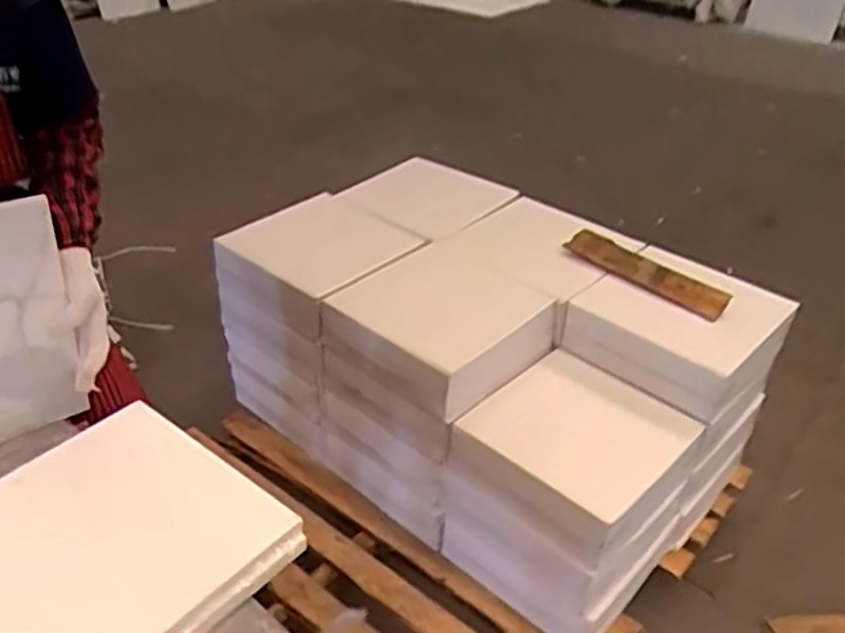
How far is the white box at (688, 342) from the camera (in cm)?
145.5
